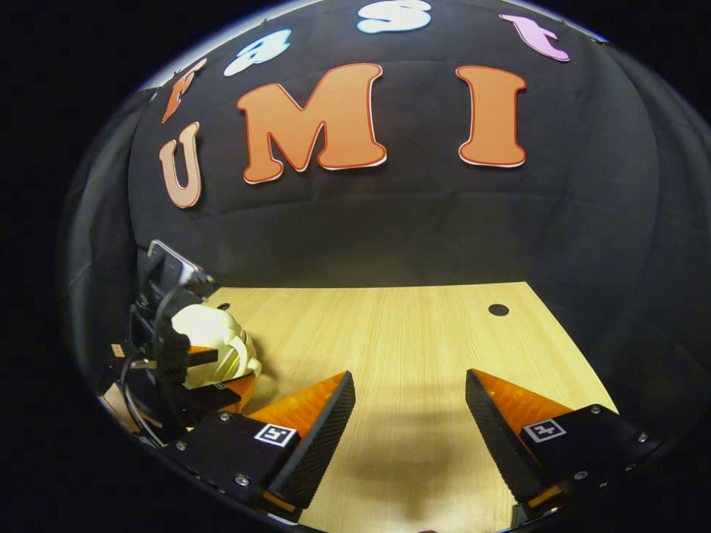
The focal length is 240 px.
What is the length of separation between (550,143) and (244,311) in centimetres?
101.7

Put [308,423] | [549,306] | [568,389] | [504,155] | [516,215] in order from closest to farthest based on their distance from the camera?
[308,423] < [568,389] < [504,155] < [516,215] < [549,306]

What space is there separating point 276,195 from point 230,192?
6.19 inches

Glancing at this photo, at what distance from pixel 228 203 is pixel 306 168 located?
273mm

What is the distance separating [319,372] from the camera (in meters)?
0.43

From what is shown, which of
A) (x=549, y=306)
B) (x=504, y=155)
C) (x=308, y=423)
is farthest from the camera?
(x=549, y=306)

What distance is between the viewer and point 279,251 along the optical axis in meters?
0.68

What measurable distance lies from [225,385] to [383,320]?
406 millimetres

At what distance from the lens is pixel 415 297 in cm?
63.3

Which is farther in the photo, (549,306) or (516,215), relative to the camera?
(549,306)

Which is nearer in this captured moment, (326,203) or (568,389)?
(568,389)

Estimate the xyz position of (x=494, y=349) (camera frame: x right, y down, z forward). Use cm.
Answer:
(27.3, 19.4, 39.3)

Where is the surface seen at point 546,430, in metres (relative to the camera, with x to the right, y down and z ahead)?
(0.068, 0.073, 0.046)

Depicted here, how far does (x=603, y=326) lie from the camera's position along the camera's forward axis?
1.400 ft

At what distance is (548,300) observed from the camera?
59.8 centimetres

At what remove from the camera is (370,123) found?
43.0cm

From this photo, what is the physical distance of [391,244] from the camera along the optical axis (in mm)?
611

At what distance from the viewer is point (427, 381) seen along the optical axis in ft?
1.20

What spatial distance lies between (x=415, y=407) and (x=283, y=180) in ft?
2.03

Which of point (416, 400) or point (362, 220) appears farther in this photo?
point (362, 220)

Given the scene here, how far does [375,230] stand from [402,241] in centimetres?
7.6

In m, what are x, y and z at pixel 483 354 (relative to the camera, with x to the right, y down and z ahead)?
(0.246, 0.200, 0.393)

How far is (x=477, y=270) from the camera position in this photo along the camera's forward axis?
0.61 m
